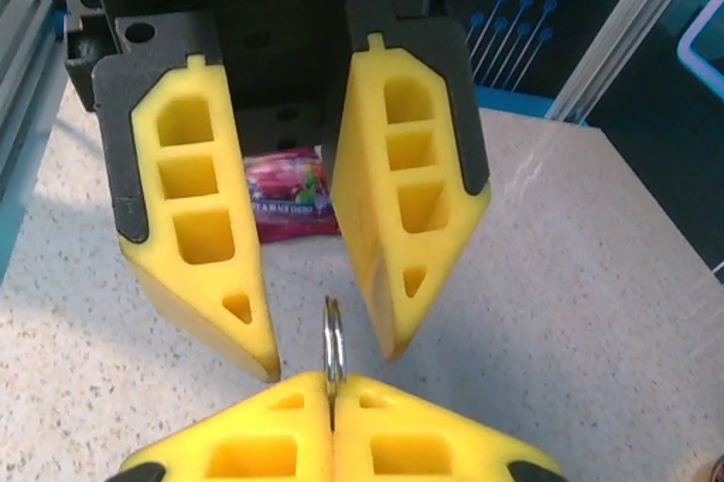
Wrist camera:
[request] Whether the purple packet seen at (287,198) is to the gripper's right.
[reply] No
[request] Along the direction of approach, how far does the purple packet seen at (287,198) lie ahead of the tips? Answer in a sentence.
[reply] The remaining forward travel before the fingers are even with the purple packet seen at (287,198) is 349 mm.
